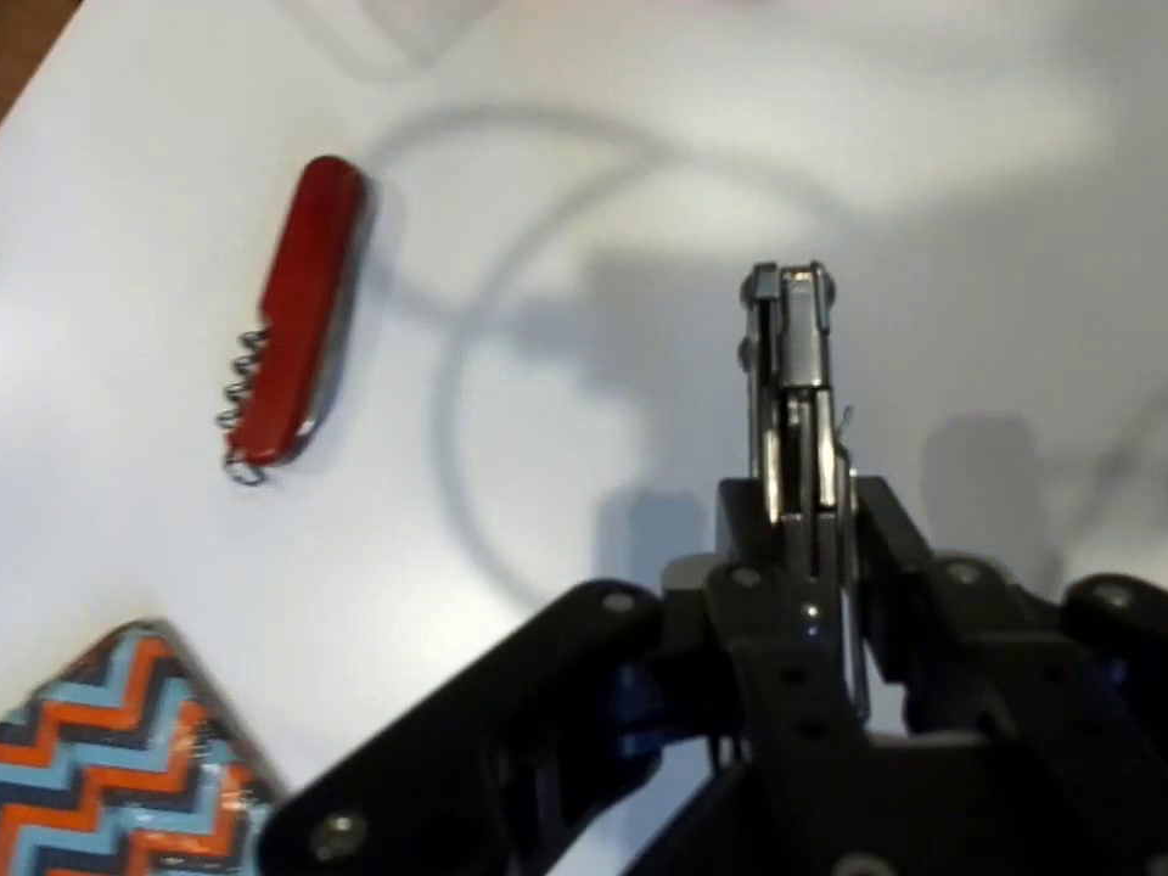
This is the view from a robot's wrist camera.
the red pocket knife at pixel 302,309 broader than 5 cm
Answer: no
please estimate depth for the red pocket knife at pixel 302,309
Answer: Looks like 25.4 cm.
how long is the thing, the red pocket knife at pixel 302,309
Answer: Roughly 9.9 cm at its longest.
